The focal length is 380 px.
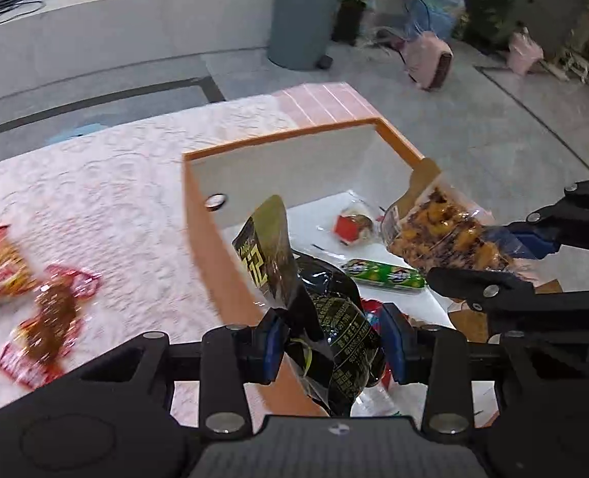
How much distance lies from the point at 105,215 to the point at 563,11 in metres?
3.189

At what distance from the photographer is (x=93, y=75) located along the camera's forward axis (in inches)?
48.37

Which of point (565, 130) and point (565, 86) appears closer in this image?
point (565, 130)

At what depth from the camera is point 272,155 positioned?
33.2 centimetres

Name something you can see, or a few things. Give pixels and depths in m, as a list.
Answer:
- grey bin [304, 19]: 1.260 m
- small red-white snack [352, 228]: 0.390 m
- orange box [286, 136]: 0.323 m
- green bar [383, 276]: 0.364 m
- dark green-black snack packet [286, 269]: 0.121 m

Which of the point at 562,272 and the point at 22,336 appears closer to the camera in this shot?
the point at 22,336

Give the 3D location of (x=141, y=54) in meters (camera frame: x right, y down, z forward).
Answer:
(-0.615, -0.700, 1.270)

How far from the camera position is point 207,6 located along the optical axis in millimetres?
1229

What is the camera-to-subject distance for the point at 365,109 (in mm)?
584

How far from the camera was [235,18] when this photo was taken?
132.3cm

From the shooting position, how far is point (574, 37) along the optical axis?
8.461 ft

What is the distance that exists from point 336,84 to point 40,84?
122.6 cm

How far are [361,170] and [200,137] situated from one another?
213 millimetres

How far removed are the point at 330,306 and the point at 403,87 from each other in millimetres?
1596

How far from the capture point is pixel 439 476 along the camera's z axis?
0.155 feet

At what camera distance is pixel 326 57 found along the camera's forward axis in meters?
1.469

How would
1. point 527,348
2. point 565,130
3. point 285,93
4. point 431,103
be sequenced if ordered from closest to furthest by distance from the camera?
1. point 527,348
2. point 285,93
3. point 431,103
4. point 565,130

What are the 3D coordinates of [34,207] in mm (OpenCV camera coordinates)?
(-301, -31, 361)
